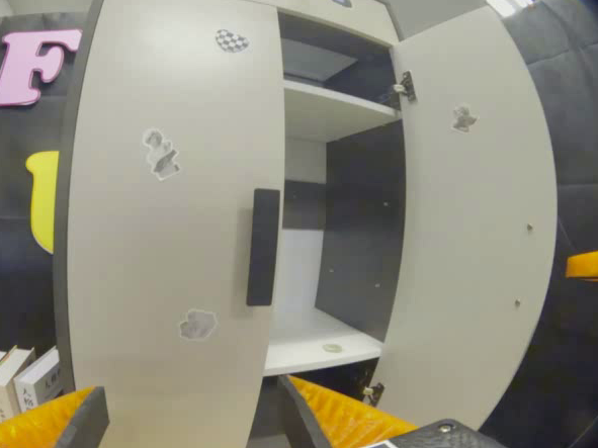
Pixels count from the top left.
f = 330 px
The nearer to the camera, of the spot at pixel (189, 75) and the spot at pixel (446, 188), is the spot at pixel (189, 75).
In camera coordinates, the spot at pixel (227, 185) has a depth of 38 cm.
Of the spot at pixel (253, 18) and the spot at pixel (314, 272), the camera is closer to the spot at pixel (253, 18).
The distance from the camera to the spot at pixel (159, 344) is 35 cm.
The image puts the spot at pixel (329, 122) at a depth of 61 cm.
